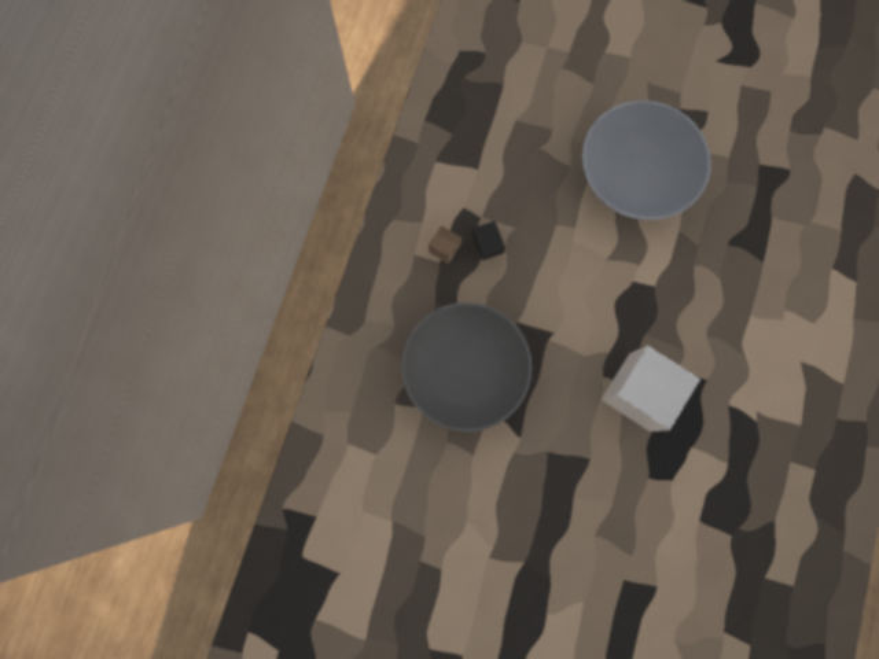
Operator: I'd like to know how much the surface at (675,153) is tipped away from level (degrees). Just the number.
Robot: 44
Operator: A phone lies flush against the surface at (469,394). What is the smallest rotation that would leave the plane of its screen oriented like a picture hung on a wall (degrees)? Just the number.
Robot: 89
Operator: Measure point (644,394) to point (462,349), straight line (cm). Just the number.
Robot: 19
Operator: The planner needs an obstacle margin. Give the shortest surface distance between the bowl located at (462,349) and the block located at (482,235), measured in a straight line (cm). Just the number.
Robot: 6
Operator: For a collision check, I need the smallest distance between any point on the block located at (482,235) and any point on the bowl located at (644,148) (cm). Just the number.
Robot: 11
